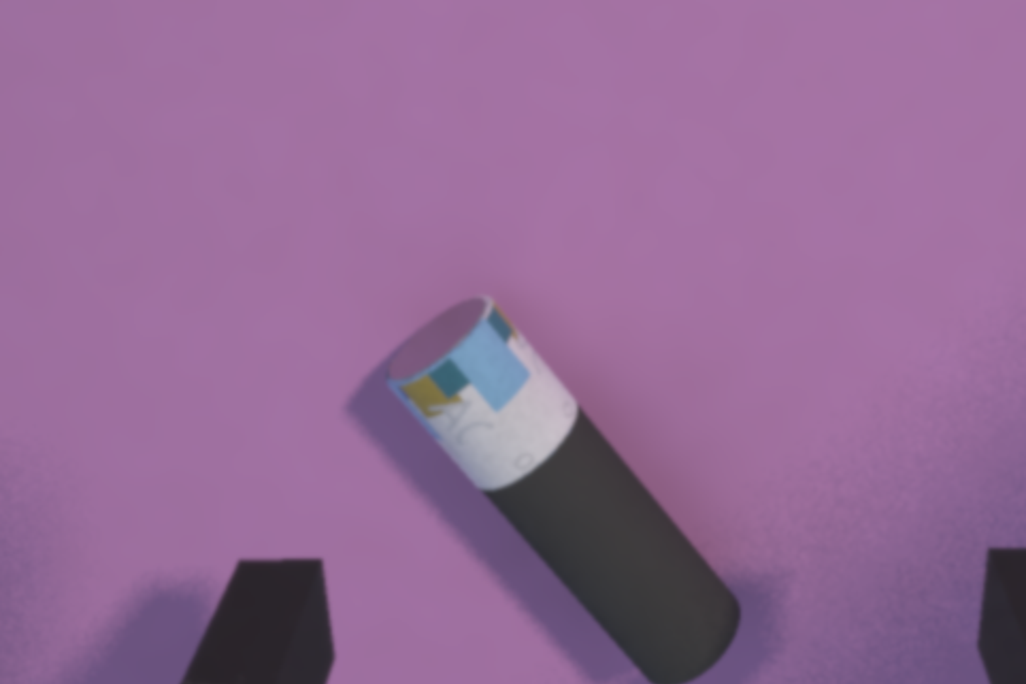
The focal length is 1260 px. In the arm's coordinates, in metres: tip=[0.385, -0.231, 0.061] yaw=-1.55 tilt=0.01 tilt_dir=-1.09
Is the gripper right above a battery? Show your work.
Battery: pixel (565, 491)
Where the gripper would land: (653, 417)
Error right in the image: about -0.010 m
Error up in the image: about -0.001 m
Image right, in the arm's axes = (cos(yaw), sin(yaw)) = (cos(-1.55), sin(-1.55)) = (0.021, -1.000)
Image up, in the arm's axes = (-sin(yaw), cos(yaw)) = (1.000, 0.021)
Move = error right * image right + error up * image up = -0.010 * (0.021, -1.000) + (-0.001) * (1.000, 0.021) = (-0.001, 0.010) m
New position = tip + move = (0.385, -0.231) + (-0.001, 0.010) = (0.384, -0.221) m
Length of the move = sqrt((-0.001)^2 + 0.010^2) = 0.010 m
Lined up (within 0.02 m)? 0.010 < 0.02, so yes
